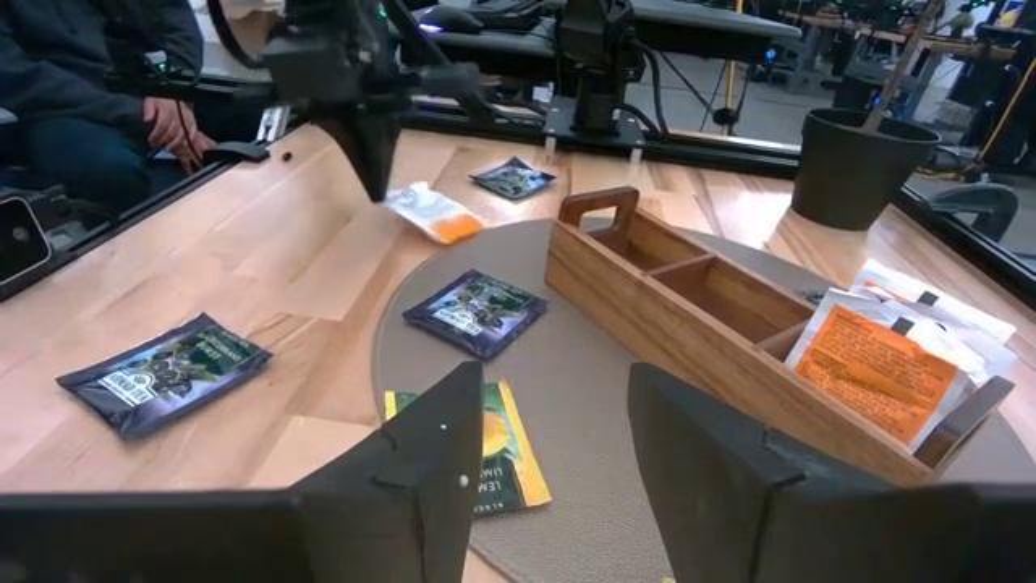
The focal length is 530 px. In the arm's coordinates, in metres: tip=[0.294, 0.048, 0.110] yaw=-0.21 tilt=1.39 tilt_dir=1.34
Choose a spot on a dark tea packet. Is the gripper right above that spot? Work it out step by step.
Dark tea packet: pixel (152, 382)
Going straight down, the gripper lands: below the image
Offset right in the image ≈ -0.177 m
Offset up in the image ≈ 0.113 m
Image right, in the arm's axes = (cos(yaw), sin(yaw)) = (cos(-0.21), sin(-0.21)) = (0.978, -0.208)
Image up, in the arm's axes = (-sin(yaw), cos(yaw)) = (0.208, 0.978)
Move = offset right × image right + offset up × image up = -0.177 × (0.978, -0.208) + 0.113 × (0.208, 0.978) = (-0.150, 0.147) m
Goal = tip + move = (0.294, 0.048) + (-0.150, 0.147) = (0.144, 0.195) m
Distance to move = √((-0.150)² + 0.147²) = 0.210 m
Lined up (within 0.02 m)? 0.210 ≥ 0.02, so no
